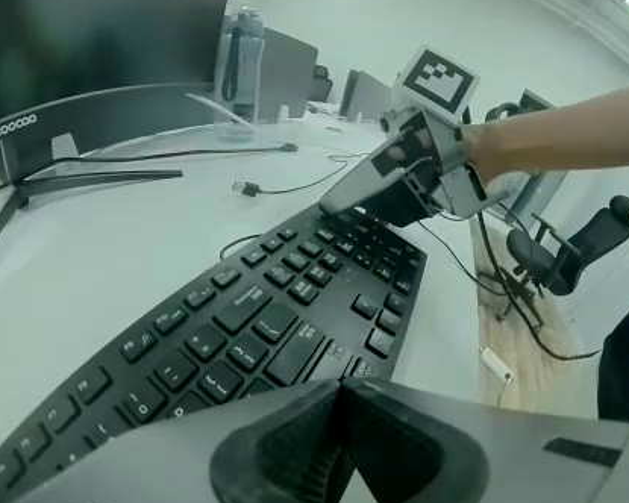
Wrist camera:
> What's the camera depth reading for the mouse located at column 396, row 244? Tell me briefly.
I'd need a view that shows the mouse, and this one doesn't.
